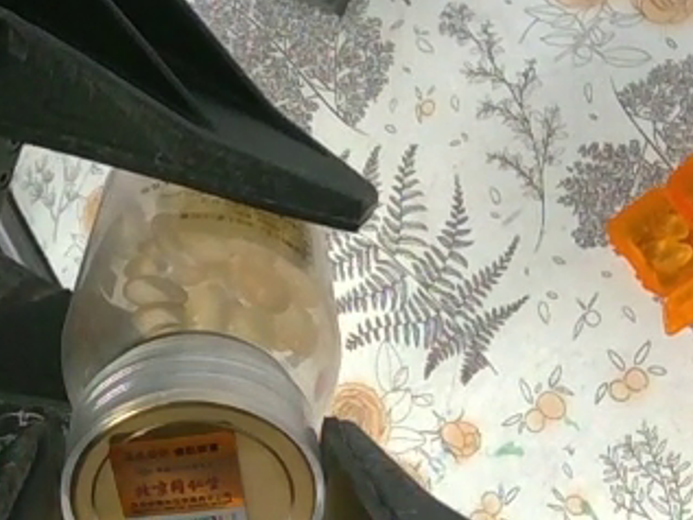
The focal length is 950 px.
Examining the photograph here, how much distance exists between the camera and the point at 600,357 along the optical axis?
0.422m

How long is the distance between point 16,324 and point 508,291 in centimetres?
28.7

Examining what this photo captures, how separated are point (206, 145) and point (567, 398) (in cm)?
29.8

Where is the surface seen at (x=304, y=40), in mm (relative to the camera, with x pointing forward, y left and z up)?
(525, 25, 119)

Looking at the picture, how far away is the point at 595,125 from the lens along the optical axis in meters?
0.440

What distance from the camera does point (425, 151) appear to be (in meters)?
0.479

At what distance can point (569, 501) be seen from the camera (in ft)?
1.368

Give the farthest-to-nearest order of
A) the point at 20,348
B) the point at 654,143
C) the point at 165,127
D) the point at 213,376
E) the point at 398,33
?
the point at 398,33, the point at 654,143, the point at 20,348, the point at 165,127, the point at 213,376

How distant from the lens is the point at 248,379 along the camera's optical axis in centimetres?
13.5

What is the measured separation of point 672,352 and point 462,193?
0.119 m

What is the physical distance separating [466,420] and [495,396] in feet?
0.057

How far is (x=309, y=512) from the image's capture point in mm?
101

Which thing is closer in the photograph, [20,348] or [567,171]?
[20,348]

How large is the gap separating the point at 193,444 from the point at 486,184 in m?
0.345

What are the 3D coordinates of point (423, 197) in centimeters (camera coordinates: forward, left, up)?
(47.5, -3.5, 3.0)

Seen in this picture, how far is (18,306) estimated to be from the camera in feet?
0.669

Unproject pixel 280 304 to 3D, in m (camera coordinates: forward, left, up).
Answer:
(0.159, 0.011, -0.008)

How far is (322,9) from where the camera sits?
51.8 centimetres

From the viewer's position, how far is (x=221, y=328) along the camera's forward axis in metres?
0.149

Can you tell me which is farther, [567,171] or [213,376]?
[567,171]

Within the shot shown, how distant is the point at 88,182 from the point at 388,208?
215mm

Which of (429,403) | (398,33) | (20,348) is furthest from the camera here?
(398,33)

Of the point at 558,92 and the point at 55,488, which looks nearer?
the point at 55,488
